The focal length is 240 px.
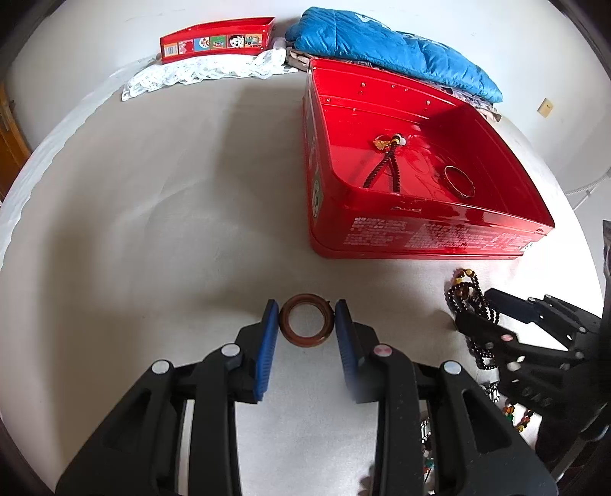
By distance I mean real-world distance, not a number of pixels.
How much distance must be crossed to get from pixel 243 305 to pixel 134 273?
0.284 ft

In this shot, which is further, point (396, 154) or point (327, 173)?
point (396, 154)

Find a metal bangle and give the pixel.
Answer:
[459,181]

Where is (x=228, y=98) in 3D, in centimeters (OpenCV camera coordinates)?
(-10.6, -20.5, 25.4)

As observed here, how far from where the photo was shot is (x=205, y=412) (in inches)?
1.91

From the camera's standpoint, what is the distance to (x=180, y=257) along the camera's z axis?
146 millimetres

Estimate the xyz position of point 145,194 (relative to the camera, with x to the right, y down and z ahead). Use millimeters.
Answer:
(-142, -50, 167)

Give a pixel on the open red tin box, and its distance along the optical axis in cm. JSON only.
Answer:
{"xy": [427, 237], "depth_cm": 13.9}

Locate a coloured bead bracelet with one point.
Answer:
[517, 416]

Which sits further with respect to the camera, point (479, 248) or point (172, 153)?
point (172, 153)

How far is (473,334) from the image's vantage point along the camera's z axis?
4.90 inches

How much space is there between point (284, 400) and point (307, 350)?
0.110 ft

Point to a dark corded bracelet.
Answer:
(386, 162)

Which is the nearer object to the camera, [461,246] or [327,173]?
[327,173]

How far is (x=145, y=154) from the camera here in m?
0.19

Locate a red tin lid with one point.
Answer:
(217,38)

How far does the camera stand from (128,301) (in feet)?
0.41

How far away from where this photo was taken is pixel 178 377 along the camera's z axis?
0.218 ft

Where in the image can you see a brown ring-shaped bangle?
(306, 319)

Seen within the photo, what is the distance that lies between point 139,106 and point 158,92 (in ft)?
0.17

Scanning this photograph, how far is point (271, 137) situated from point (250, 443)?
0.832ft

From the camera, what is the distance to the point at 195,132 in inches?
8.36

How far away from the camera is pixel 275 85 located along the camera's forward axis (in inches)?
11.21
